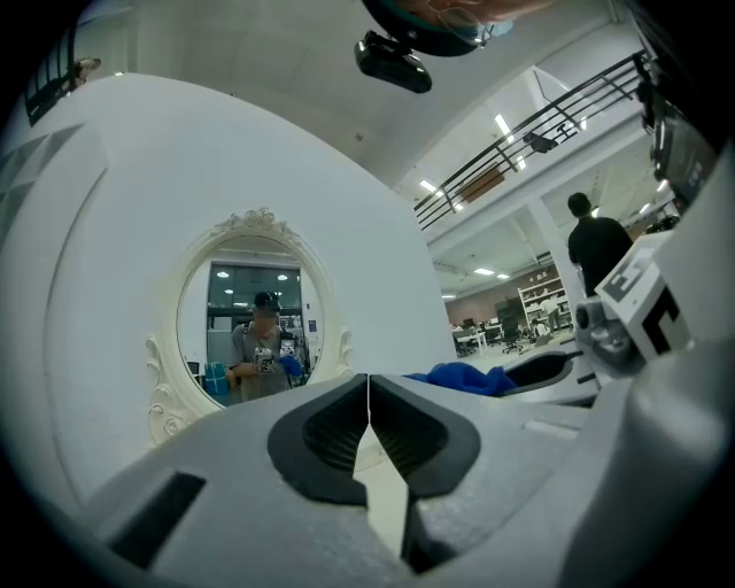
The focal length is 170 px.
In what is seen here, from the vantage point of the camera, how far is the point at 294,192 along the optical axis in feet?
2.153

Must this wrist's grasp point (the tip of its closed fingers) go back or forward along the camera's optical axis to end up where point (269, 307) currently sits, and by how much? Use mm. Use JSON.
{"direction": "forward", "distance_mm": 402}

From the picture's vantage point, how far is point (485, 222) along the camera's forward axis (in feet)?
8.107

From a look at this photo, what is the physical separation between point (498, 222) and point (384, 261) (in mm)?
2840

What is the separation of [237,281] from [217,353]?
22.2 centimetres

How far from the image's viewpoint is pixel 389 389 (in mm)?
86

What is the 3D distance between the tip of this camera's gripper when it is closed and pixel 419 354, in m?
0.784

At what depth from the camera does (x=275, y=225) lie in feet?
1.747

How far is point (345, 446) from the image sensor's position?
0.076 meters

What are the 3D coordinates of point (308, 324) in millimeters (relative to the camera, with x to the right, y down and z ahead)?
(-198, 112, 562)

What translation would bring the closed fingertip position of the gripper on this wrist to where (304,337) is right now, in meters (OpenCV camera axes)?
(-0.212, 0.097, 0.433)

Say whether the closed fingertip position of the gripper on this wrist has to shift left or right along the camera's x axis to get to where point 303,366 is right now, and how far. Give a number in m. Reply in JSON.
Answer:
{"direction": "left", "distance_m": 0.210}

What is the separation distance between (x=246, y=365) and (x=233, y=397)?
0.100 metres

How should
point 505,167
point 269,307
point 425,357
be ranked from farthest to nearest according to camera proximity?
point 505,167, point 425,357, point 269,307

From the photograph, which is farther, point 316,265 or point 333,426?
point 316,265

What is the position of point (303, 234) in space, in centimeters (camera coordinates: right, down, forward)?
(-24.3, -21.7, 62.7)

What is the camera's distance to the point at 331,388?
8.6 cm

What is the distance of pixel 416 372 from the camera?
75.8 centimetres

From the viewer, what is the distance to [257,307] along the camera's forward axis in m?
0.493

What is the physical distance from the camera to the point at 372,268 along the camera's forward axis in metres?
0.793

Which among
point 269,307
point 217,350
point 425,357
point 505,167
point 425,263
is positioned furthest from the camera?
point 505,167

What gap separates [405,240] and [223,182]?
97.7 cm

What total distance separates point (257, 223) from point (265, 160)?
0.400 m

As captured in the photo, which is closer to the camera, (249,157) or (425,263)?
(249,157)

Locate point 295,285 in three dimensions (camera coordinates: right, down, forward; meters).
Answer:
(-0.248, -0.021, 0.579)

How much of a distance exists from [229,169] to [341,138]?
165.23 inches

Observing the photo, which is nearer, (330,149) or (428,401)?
(428,401)
